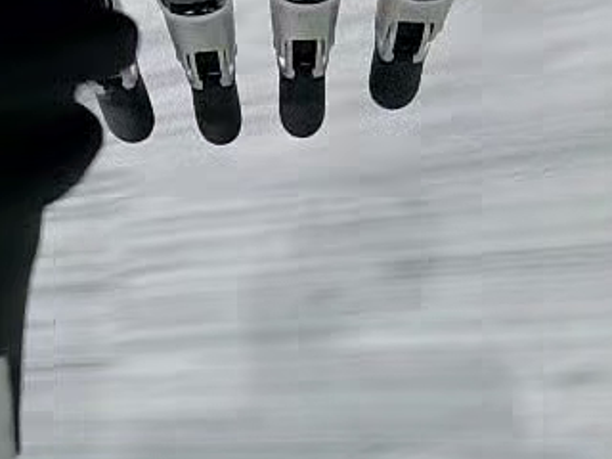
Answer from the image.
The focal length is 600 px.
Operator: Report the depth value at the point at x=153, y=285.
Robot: The camera is 26.6 inches from the point at x=153, y=285.
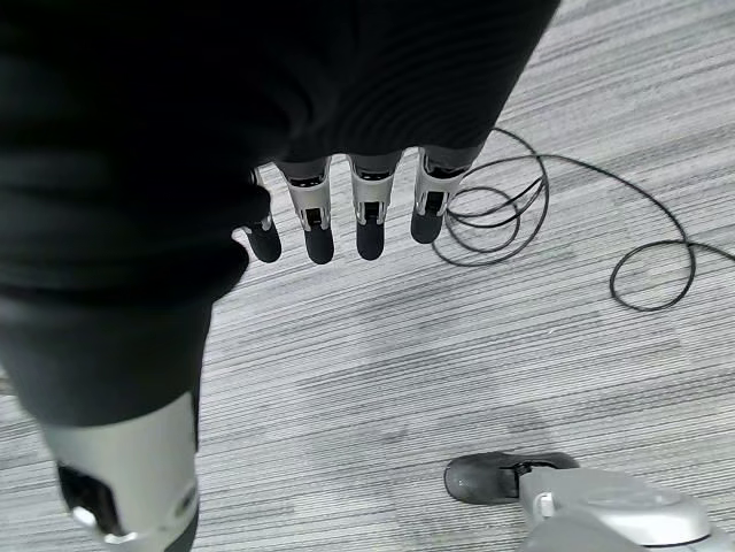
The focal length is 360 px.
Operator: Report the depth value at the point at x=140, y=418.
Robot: The camera is 2.5 inches from the point at x=140, y=418.
